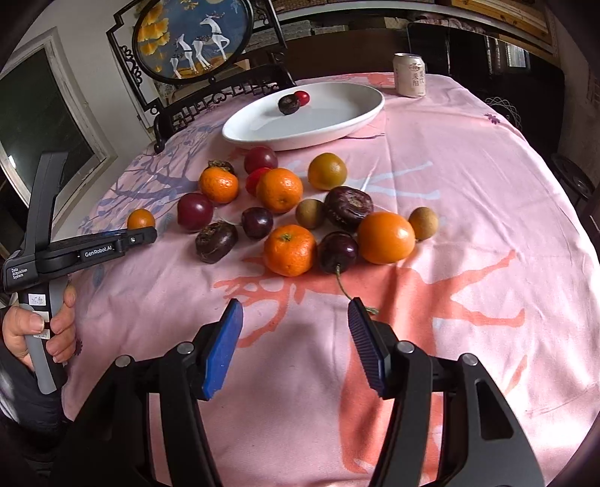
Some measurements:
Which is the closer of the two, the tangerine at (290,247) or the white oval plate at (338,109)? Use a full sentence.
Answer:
Comparing the tangerine at (290,247) and the white oval plate at (338,109), the smaller distance from the camera belongs to the tangerine.
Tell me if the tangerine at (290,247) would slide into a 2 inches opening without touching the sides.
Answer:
yes
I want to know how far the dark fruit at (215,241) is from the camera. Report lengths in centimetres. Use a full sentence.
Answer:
The dark fruit at (215,241) has a depth from the camera of 18.1 centimetres.
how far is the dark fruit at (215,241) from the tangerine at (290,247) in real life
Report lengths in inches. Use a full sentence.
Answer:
Measured in 3D, the distance from the tangerine at (290,247) to the dark fruit at (215,241) is 2.7 inches.
